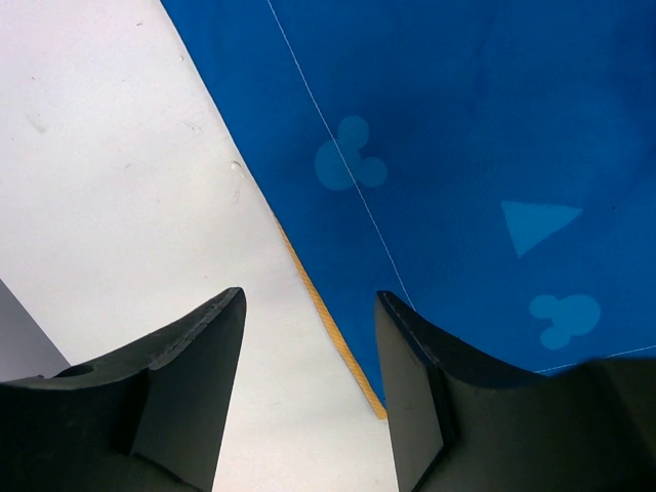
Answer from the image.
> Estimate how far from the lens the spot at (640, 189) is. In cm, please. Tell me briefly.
Relative to the camera, the spot at (640, 189) sits at a depth of 17.5 centimeters.
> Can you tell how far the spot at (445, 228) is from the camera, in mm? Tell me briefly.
The camera sees the spot at (445, 228) at a depth of 198 millimeters.
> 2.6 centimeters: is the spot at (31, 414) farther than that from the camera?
Yep
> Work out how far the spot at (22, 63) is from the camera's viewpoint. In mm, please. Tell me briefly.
From the viewpoint of this photo, the spot at (22, 63) is 200 millimeters away.
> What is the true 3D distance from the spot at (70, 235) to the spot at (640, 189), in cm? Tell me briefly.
The Euclidean distance from the spot at (70, 235) to the spot at (640, 189) measures 30.3 centimeters.
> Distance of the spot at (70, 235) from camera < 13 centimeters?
Nope
